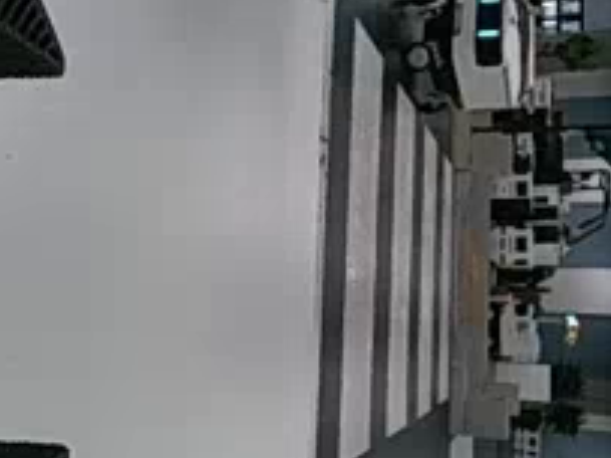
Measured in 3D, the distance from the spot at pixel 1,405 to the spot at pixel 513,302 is 359.8 inches.
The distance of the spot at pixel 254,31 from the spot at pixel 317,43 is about 5.6 inches.
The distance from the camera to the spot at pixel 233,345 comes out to 18.3 inches.
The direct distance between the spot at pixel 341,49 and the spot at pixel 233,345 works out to 111.9 inches.
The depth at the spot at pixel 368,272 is 140.9 inches.
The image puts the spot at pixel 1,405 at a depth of 10.6 inches.
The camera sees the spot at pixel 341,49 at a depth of 123.6 inches.
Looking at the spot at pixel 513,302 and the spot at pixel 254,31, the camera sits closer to the spot at pixel 254,31.
